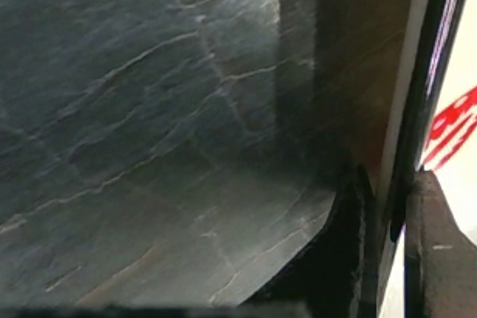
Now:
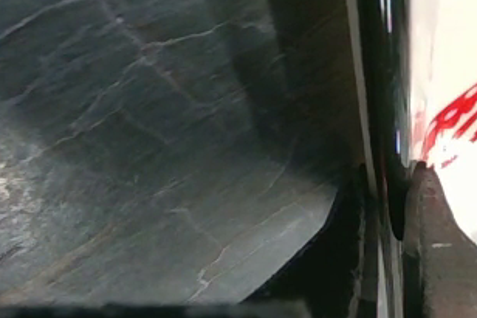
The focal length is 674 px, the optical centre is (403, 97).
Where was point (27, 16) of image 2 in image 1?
[147, 49]
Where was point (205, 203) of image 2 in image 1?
[231, 228]
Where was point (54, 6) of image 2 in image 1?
[168, 42]
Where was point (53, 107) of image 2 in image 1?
[142, 133]
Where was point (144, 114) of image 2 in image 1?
[208, 140]
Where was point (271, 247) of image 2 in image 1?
[272, 273]
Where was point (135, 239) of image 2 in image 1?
[169, 262]
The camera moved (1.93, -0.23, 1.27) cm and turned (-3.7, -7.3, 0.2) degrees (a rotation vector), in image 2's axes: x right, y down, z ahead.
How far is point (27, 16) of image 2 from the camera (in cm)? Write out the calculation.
Match in image 1: (147, 49)
Lens distortion: small
Corrected for the turn = (147, 49) rotated by (3.7, 7.3, -0.2) degrees = (240, 8)
Disparity in x = 240 - 27 = 213 px
Pixels from centre = 240 - 403 = -163 px
Depth = (focal length * move right - pixels from centre * move ahead) / disparity = (674 * 1.93 - (-163) * 1.27) / 213 = (1300.82 - (-207.01)) / 213 = 1507.83 / 213 = 7.1 cm
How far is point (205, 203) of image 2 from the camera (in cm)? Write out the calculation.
Match in image 1: (231, 228)
Lens distortion: small
Corrected for the turn = (231, 228) rotated by (3.7, 7.3, -0.2) degrees = (322, 181)
Disparity in x = 322 - 205 = 117 px
Pixels from centre = 322 - 403 = -81 px
Depth = (focal length * move right - pixels from centre * move ahead) / disparity = (674 * 1.93 - (-81) * 1.27) / 117 = (1300.82 - (-102.87)) / 117 = 1403.69 / 117 = 12.0 cm
